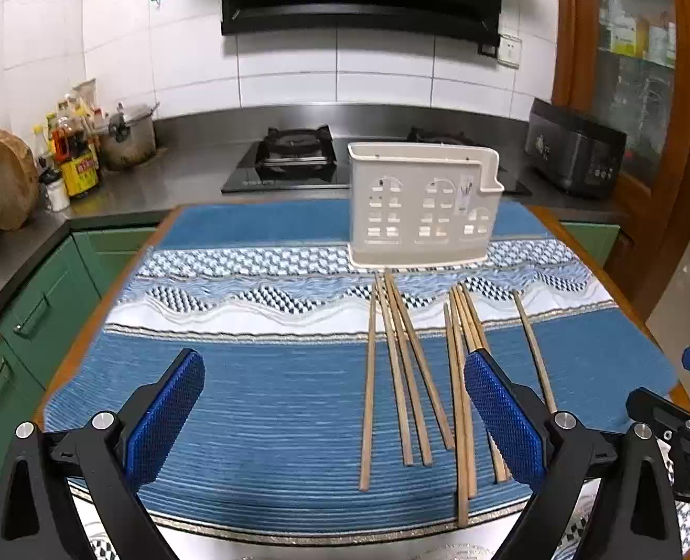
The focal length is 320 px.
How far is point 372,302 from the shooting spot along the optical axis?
0.353 metres

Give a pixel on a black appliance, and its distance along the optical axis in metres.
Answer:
[573,158], 0.656 metres

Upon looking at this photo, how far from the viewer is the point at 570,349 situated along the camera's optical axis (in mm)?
290

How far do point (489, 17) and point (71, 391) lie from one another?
4.325 feet

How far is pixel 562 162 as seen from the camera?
0.688 meters

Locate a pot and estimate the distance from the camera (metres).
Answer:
(127,137), 0.748 metres

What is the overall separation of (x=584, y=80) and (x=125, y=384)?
1.443 metres

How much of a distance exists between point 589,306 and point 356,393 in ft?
1.076

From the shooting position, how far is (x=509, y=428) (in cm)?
7.6

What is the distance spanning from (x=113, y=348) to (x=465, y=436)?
1.161 feet

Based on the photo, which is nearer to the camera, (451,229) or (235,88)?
(451,229)

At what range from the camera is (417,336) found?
0.317 metres

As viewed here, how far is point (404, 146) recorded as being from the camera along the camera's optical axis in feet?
1.201

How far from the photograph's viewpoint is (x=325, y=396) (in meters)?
0.263

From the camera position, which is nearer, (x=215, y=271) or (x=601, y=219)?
(x=215, y=271)

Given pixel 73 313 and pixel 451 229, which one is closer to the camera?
pixel 451 229

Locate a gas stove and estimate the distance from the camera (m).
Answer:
[295,158], 0.772 m

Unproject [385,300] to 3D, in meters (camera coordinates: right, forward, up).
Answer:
(0.045, 0.354, -0.023)

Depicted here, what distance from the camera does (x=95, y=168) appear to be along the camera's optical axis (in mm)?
747

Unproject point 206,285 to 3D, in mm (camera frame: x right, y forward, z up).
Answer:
(-168, 370, -9)

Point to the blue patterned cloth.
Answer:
[253, 394]

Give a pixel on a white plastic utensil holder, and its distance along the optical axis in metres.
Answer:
(423, 205), 0.354 metres
